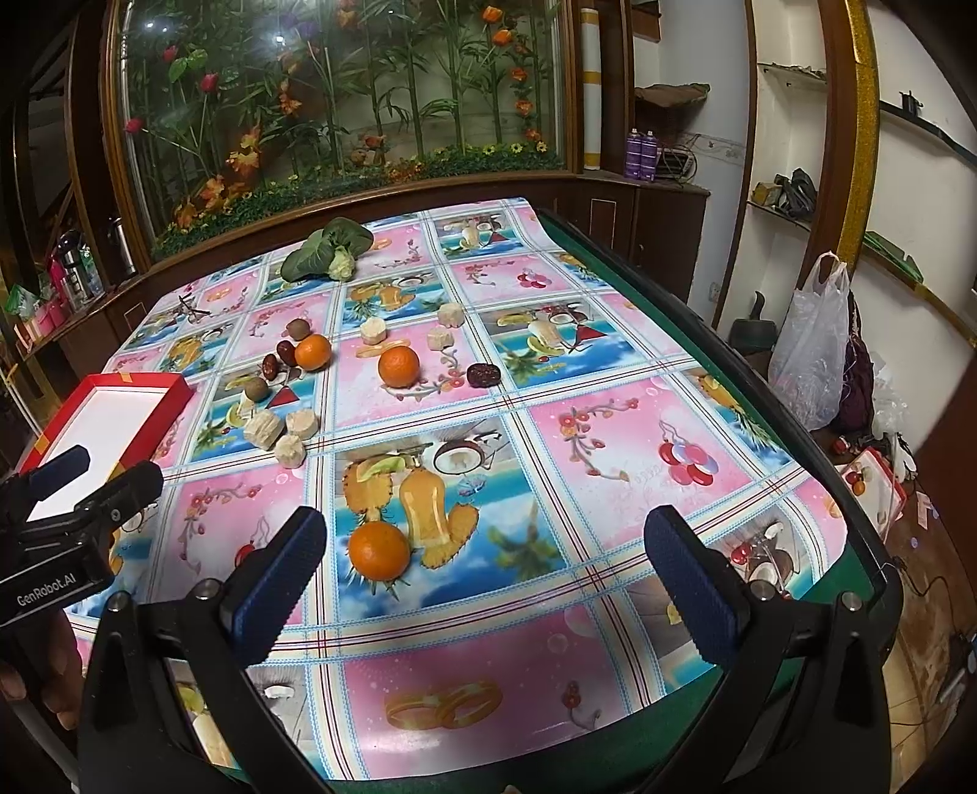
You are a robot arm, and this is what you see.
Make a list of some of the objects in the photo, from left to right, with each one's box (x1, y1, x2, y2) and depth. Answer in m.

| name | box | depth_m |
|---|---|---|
| beige cube | [243, 409, 285, 451] | 0.239 |
| brown round nut | [244, 376, 271, 402] | 0.278 |
| brown round nut | [261, 353, 280, 381] | 0.305 |
| beige cube | [274, 433, 306, 469] | 0.230 |
| brown round nut | [276, 340, 297, 367] | 0.308 |
| green leafy vegetable | [281, 217, 373, 282] | 0.442 |
| brown round nut | [286, 318, 311, 341] | 0.346 |
| beige cube | [286, 409, 319, 440] | 0.250 |
| orange fruit | [294, 333, 332, 371] | 0.296 |
| orange fruit | [348, 521, 411, 582] | 0.162 |
| beige cube | [359, 317, 388, 345] | 0.332 |
| orange fruit | [378, 346, 420, 388] | 0.273 |
| beige cube | [427, 327, 454, 351] | 0.317 |
| beige cube | [437, 302, 465, 328] | 0.341 |
| black dustpan | [728, 291, 778, 355] | 1.047 |

